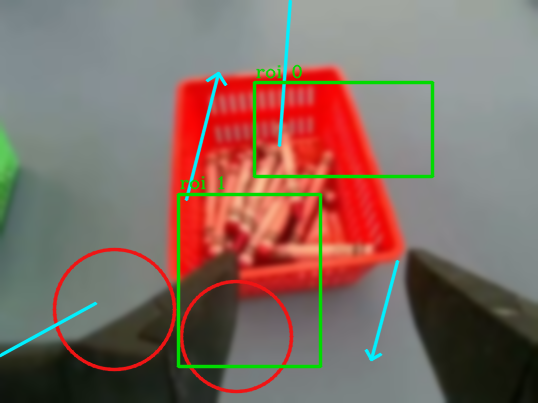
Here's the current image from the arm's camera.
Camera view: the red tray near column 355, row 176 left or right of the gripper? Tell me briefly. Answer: Right, as far as I can tell.
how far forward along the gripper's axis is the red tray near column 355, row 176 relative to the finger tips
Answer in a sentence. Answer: The red tray near column 355, row 176 is 5.0 inches ahead.
